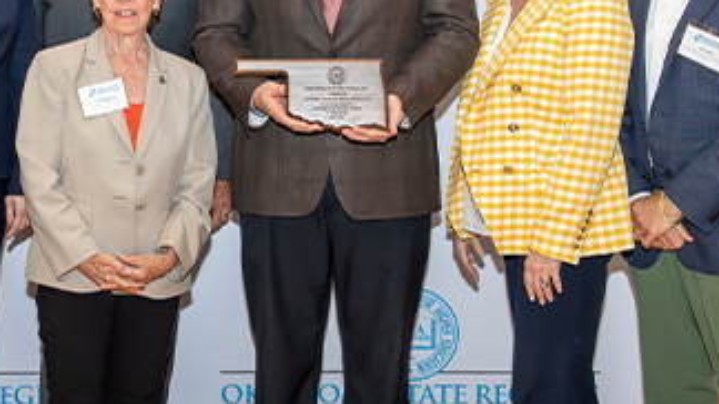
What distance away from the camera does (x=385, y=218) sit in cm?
300

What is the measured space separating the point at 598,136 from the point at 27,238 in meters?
2.04

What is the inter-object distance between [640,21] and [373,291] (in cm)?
104

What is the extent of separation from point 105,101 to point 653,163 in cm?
148

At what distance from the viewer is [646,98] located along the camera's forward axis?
124 inches

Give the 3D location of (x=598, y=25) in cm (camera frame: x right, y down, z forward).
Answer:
(58, -43, 284)

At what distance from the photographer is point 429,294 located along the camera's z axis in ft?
13.5

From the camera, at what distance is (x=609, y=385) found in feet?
13.6

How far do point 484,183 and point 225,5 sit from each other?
86cm

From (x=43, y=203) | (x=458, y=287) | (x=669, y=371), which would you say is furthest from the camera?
(x=458, y=287)

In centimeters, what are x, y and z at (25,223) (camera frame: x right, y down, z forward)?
(-98, 6, 317)

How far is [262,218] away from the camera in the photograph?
304cm

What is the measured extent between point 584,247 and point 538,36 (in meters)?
0.55

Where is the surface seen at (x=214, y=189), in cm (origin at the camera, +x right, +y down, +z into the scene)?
(-41, -3, 314)

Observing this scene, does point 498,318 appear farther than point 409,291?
Yes

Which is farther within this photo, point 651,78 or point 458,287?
point 458,287

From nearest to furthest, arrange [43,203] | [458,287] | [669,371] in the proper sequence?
[43,203] → [669,371] → [458,287]

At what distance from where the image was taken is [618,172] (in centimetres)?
301

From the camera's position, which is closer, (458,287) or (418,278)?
(418,278)

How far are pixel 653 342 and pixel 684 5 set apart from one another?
954 mm

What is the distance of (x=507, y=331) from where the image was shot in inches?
163

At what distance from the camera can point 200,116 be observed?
2960 mm

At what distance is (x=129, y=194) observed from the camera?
2.81m
